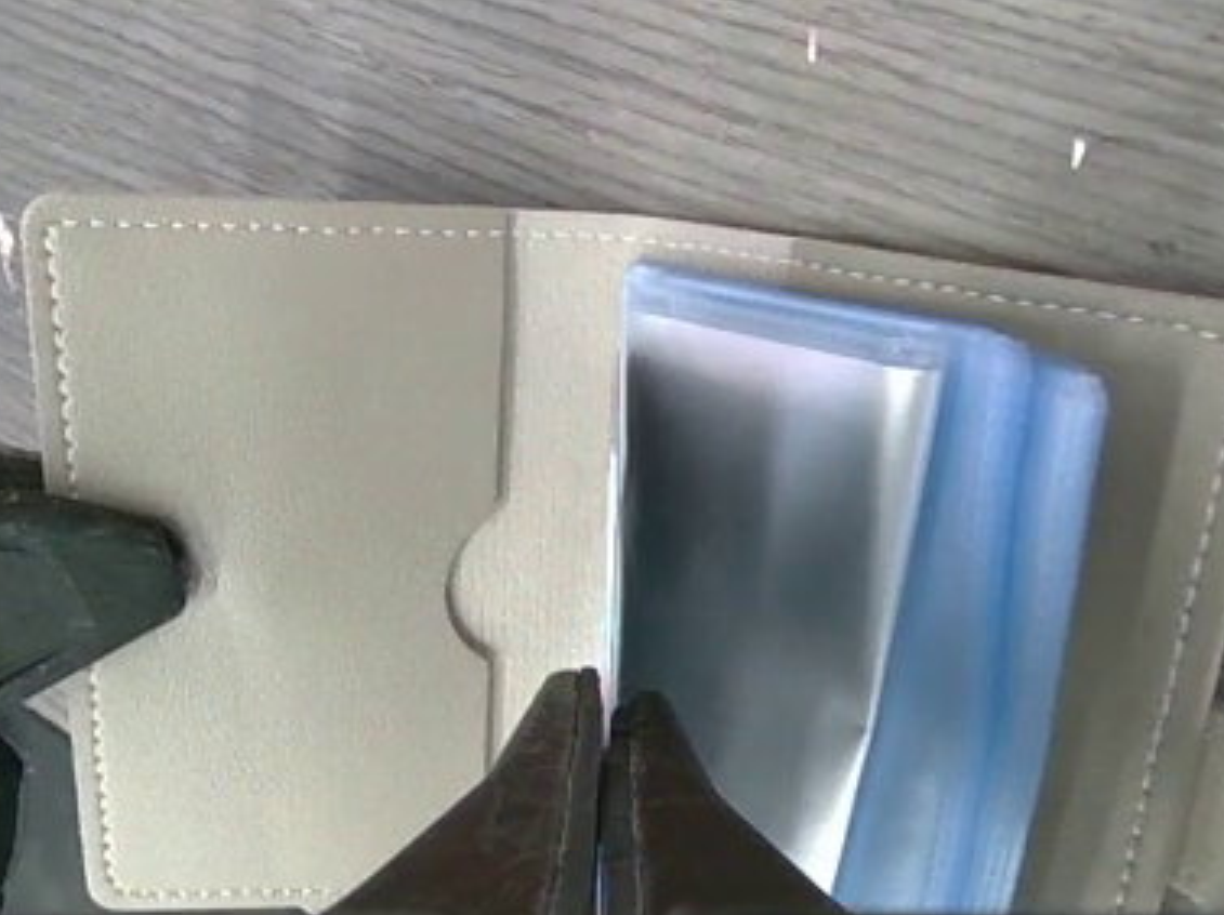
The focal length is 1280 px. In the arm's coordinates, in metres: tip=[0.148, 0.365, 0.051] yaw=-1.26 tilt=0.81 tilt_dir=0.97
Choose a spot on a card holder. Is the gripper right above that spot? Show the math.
Card holder: at (352, 394)
Where the gripper would land: (666, 681)
Gap right in the picture ≈ -0.047 m
Gap up in the picture ≈ 0.033 m
Picture right, in the arm's axes = (cos(yaw), sin(yaw)) = (cos(-1.26), sin(-1.26)) = (0.306, -0.952)
Picture up, in the arm's axes = (-sin(yaw), cos(yaw)) = (0.952, 0.306)
Move = gap right × picture right + gap up × picture up = -0.047 × (0.306, -0.952) + 0.033 × (0.952, 0.306) = (0.017, 0.055) m
Goal = tip + move = (0.148, 0.365) + (0.017, 0.055) = (0.165, 0.420) m
Length of the move = √(0.017² + 0.055²) = 0.058 m
Lined up (within 0.02 m)? 0.058 ≥ 0.02, so no
